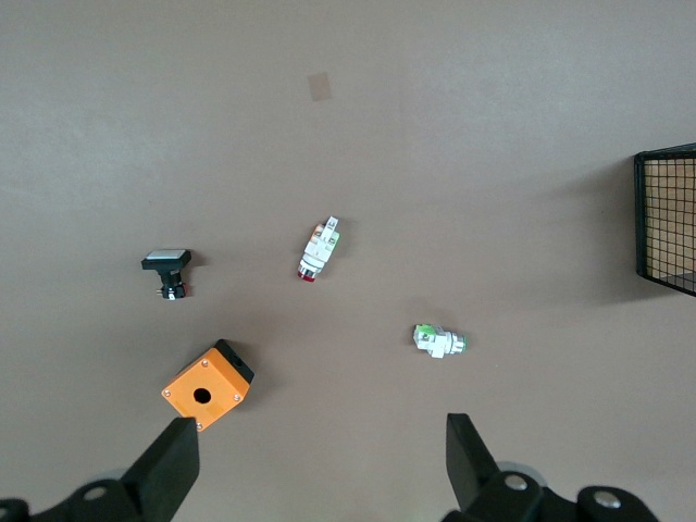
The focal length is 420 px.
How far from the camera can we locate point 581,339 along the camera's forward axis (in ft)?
1.85

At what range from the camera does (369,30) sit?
0.48 metres

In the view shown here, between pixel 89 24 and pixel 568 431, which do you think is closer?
pixel 89 24

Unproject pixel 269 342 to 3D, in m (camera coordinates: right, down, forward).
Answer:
(-0.110, 0.103, 0.566)

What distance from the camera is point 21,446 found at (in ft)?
1.97

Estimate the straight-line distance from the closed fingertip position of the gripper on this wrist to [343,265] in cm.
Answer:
38.3

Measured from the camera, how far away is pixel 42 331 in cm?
56.3

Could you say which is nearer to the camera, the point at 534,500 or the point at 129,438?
the point at 534,500

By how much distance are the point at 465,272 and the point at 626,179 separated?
0.23 m

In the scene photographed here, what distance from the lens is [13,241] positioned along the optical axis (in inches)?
21.06

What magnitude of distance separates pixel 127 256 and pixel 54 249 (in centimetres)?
9.4

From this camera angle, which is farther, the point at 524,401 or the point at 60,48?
the point at 524,401

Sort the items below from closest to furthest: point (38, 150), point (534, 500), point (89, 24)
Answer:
point (534, 500)
point (89, 24)
point (38, 150)

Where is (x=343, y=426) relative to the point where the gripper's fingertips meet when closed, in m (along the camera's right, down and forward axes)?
(-0.001, 0.166, 0.432)

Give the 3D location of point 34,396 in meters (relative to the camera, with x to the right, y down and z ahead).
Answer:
(-0.444, 0.183, 0.584)

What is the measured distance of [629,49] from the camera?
483 millimetres

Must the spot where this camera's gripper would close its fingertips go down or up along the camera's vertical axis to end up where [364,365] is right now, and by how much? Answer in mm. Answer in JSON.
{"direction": "down", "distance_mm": 74}

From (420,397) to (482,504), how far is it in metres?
0.51

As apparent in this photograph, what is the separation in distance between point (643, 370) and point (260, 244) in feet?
1.79

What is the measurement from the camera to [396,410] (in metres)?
0.59

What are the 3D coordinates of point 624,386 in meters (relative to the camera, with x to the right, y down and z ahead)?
(0.380, 0.168, 0.581)

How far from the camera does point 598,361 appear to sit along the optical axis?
57.3cm

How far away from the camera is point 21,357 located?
0.57m

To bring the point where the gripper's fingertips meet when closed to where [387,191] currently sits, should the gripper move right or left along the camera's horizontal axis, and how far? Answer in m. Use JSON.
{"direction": "right", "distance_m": 0.055}

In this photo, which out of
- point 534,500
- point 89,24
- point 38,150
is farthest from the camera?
point 38,150

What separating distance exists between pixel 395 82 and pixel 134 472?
47.8 cm

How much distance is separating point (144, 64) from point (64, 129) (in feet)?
0.42
